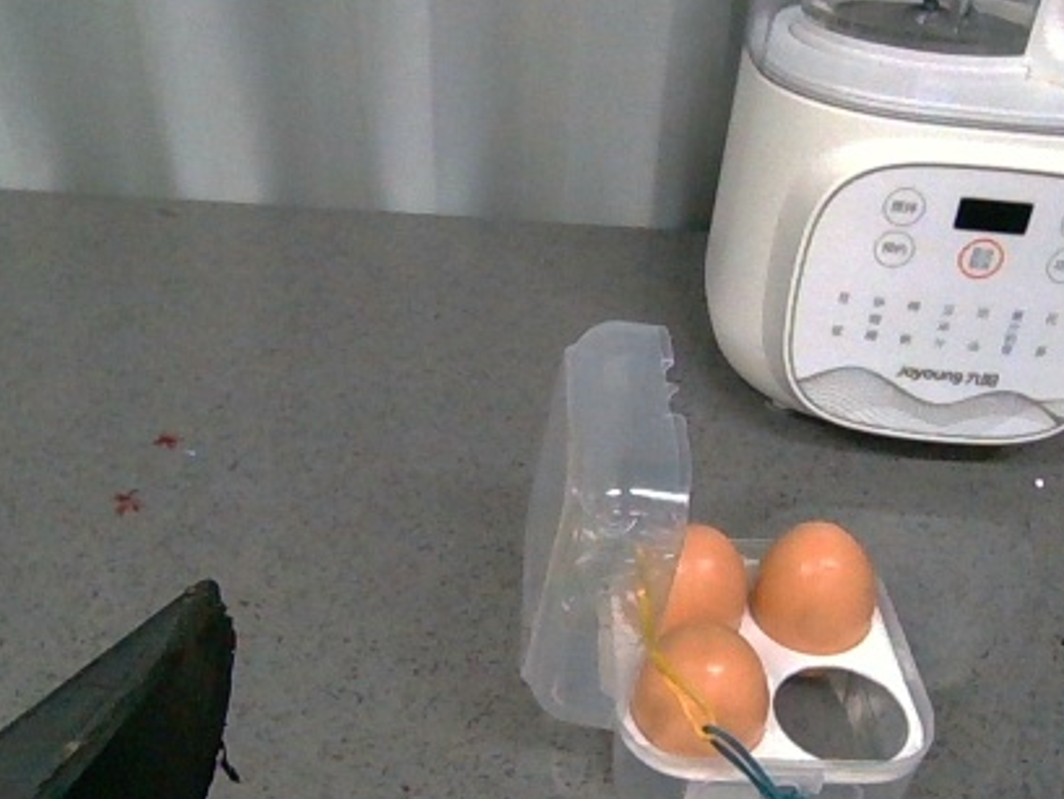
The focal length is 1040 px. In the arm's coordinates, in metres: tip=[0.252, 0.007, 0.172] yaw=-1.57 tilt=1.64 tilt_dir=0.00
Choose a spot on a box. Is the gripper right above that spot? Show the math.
Box: at (849, 737)
Where the gripper would land: below the picture
Error right in the picture ≈ 0.087 m
Error up in the picture ≈ 0.163 m
Picture right, in the arm's axes = (cos(yaw), sin(yaw)) = (cos(-1.57), sin(-1.57)) = (0.001, -1.000)
Picture up, in the arm's axes = (-sin(yaw), cos(yaw)) = (1.000, 0.001)
Move = error right * picture right + error up * picture up = 0.087 * (0.001, -1.000) + 0.163 * (1.000, 0.001) = (0.163, -0.087) m
New position = tip + move = (0.252, 0.007) + (0.163, -0.087) = (0.415, -0.080) m
Length of the move = sqrt(0.163^2 + (-0.087)^2) = 0.185 m
Lined up (within 0.02 m)? 0.185 >= 0.02, so no
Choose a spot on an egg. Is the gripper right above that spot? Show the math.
Egg: at (812, 594)
Where the gripper would land: below the picture
Error right in the picture ≈ 0.080 m
Error up in the picture ≈ 0.198 m
Picture right, in the arm's axes = (cos(yaw), sin(yaw)) = (cos(-1.57), sin(-1.57)) = (0.001, -1.000)
Picture up, in the arm's axes = (-sin(yaw), cos(yaw)) = (1.000, 0.001)
Move = error right * picture right + error up * picture up = 0.080 * (0.001, -1.000) + 0.198 * (1.000, 0.001) = (0.198, -0.080) m
New position = tip + move = (0.252, 0.007) + (0.198, -0.080) = (0.450, -0.073) m
Length of the move = sqrt(0.198^2 + (-0.080)^2) = 0.214 m
Lined up (within 0.02 m)? 0.214 >= 0.02, so no
